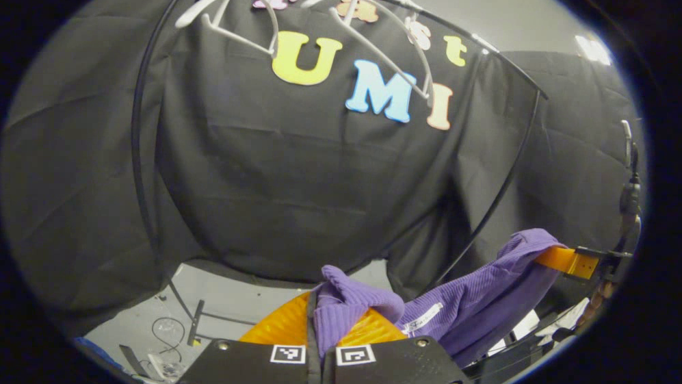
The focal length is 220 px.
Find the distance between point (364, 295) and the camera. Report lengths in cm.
Approximately 12.0 cm

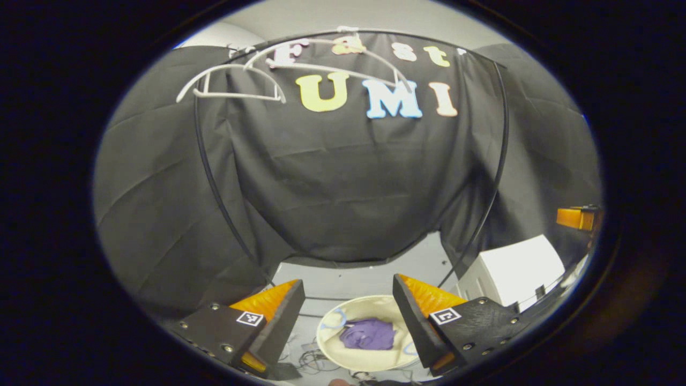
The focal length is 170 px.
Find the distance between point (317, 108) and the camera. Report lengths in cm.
Approximately 91.3 cm

